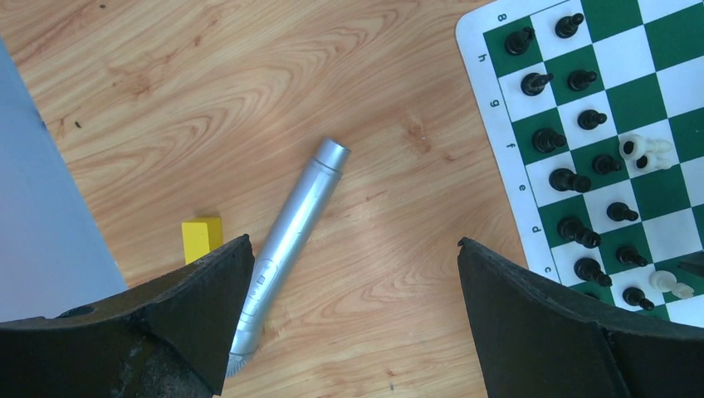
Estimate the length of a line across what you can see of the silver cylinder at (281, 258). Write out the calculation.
Real size ~ 2.9 cm
Endpoints: (262, 249), (293, 264)
Size in pixels = sqrt((293 - 262)**2 + (264 - 249)**2) = 34 px
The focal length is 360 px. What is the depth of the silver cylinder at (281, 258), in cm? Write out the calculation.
Distance = focal length * real size / size in pixels = 360 * 2.9 / 34 = 30.7 cm
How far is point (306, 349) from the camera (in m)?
0.35
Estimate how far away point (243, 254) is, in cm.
13.6
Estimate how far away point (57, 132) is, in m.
0.34
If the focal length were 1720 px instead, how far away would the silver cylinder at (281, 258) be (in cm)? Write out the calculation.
Distance = focal length * real size / size in pixels = 1720 * 2.9 / 34 = 146.7 cm
